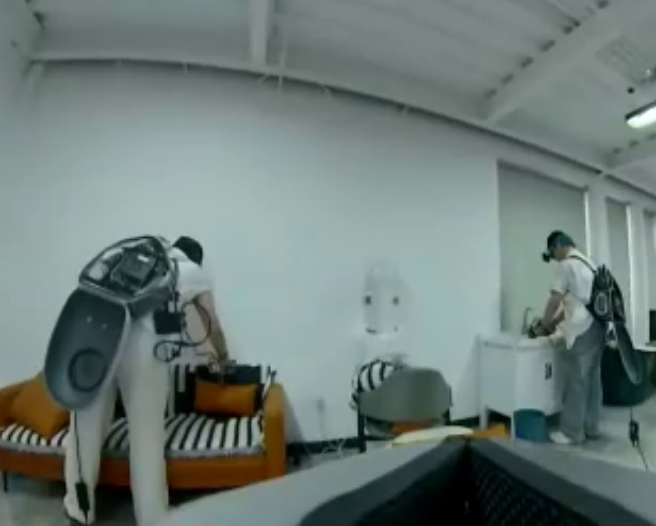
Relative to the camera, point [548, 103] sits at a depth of 227.3 centimetres.
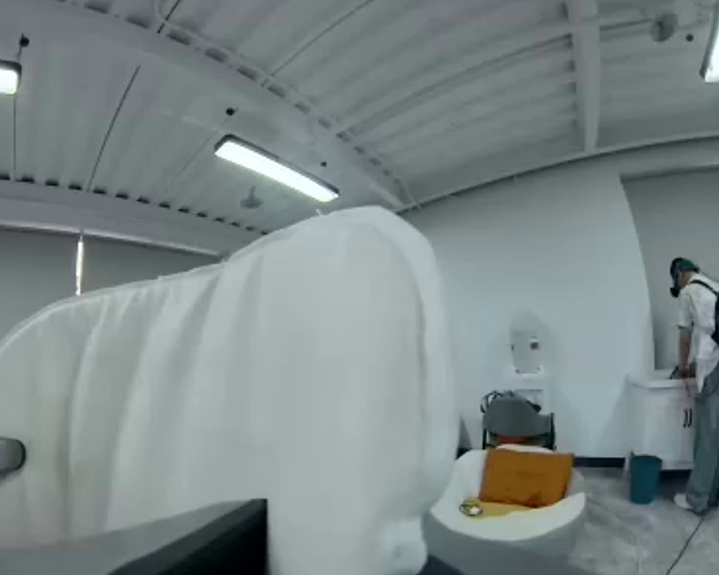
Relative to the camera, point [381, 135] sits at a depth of 252.3 centimetres.
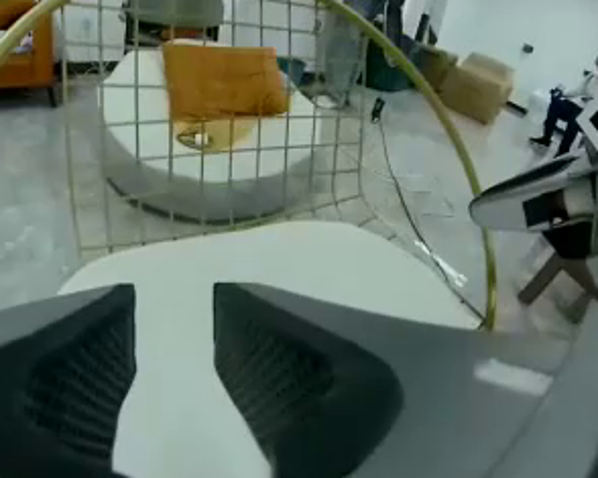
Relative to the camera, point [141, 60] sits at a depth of 99.9 centimetres.
